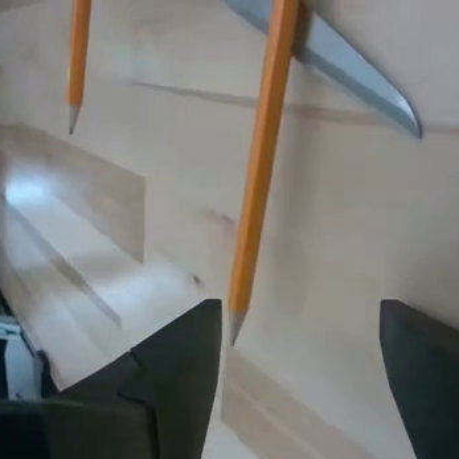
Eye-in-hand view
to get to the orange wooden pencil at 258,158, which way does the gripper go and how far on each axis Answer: left by 11mm / up by 34mm / forward by 30mm
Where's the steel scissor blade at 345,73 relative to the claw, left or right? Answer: right
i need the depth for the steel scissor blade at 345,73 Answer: approx. 114mm
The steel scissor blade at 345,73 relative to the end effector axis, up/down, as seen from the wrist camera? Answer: up by 57mm
